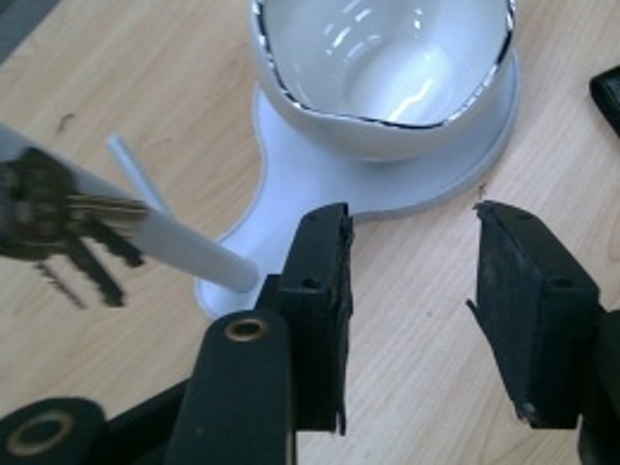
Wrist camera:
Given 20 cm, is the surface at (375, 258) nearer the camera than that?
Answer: no
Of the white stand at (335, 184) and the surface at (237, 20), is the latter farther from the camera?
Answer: yes
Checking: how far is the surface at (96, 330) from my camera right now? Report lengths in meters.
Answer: approximately 0.34 m
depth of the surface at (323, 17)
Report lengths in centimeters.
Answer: approximately 29 cm
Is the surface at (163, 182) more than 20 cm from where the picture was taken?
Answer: yes
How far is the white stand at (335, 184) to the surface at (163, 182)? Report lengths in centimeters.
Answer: approximately 13 cm
